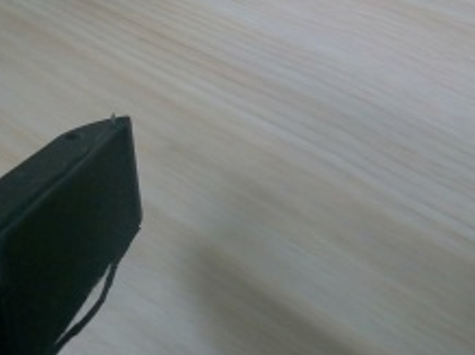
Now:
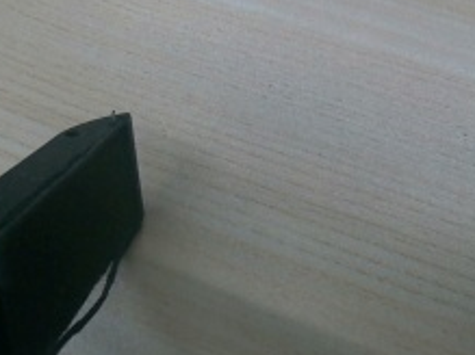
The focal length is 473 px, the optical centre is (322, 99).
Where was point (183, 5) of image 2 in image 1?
out of view
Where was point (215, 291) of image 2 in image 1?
out of view
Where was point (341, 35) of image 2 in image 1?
out of view
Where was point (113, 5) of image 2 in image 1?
out of view
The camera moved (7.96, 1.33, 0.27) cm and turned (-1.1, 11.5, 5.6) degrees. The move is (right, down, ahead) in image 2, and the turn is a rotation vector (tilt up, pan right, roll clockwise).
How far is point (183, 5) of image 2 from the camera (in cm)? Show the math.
Match in image 1: out of view, so can't triangulate
Depth by eye ≈ 12.2 cm
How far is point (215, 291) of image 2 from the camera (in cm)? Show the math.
Match in image 1: out of view, so can't triangulate
Depth by eye ≈ 9.1 cm
